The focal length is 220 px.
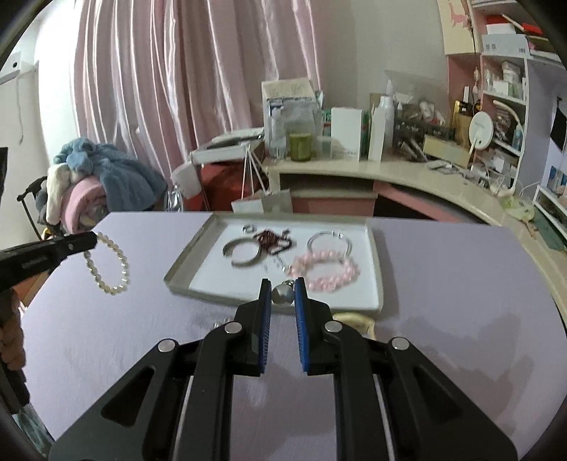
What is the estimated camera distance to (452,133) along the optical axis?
752 mm

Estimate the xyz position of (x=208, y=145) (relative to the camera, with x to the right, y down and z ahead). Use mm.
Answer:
(-299, -341, 789)

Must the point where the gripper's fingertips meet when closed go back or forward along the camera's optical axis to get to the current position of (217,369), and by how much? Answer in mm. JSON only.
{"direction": "back", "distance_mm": 72}

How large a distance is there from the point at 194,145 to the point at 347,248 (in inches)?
39.52

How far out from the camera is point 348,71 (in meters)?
0.80

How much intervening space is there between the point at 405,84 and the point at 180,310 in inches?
46.67

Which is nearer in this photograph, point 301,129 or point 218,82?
point 301,129

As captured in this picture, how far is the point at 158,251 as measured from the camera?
1.255 ft

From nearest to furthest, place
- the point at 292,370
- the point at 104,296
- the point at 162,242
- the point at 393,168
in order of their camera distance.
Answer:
the point at 292,370, the point at 104,296, the point at 162,242, the point at 393,168

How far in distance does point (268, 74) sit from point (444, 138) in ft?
2.92

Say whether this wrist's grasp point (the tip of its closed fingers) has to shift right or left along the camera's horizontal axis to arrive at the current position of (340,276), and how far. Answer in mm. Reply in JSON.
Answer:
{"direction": "right", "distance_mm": 78}

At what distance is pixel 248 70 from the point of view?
2.703 ft

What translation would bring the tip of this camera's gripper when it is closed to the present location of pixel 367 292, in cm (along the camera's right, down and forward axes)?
(11.3, 4.7, 14.4)

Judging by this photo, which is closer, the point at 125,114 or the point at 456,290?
the point at 456,290

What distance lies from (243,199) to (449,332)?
67.3cm

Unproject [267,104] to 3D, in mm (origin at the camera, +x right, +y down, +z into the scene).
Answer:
(-59, -478, 729)

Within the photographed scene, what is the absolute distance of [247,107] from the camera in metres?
0.90

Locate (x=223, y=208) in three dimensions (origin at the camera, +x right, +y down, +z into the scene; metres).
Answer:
(-0.223, -0.085, 0.798)

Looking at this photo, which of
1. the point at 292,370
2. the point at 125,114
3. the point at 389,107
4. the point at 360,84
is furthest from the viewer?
the point at 125,114

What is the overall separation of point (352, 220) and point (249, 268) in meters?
0.20

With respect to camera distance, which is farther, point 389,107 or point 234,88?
point 234,88

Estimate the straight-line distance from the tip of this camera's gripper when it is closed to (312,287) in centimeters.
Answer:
16.3

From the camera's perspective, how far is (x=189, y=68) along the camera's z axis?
764 millimetres

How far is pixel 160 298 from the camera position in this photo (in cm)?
28.7

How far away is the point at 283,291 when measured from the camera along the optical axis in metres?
0.13

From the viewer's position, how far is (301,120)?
69.9 centimetres

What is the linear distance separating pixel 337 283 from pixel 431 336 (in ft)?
0.50
